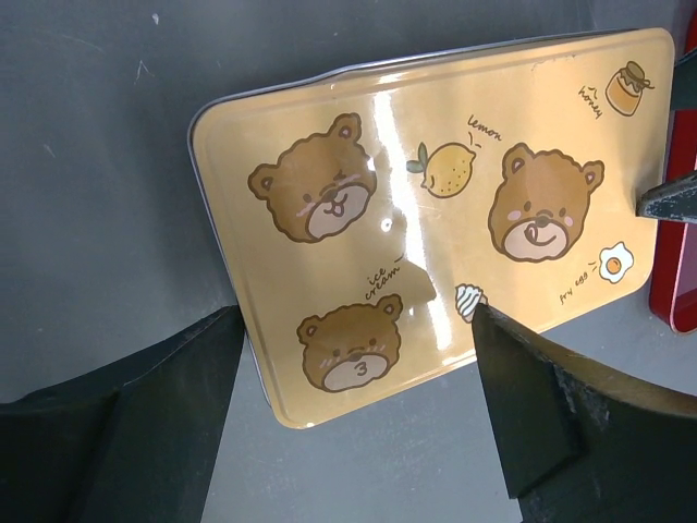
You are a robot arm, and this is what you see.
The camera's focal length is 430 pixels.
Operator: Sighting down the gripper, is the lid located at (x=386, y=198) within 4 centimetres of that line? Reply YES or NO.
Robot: YES
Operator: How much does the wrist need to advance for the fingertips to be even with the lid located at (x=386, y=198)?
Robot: About 0.031 metres
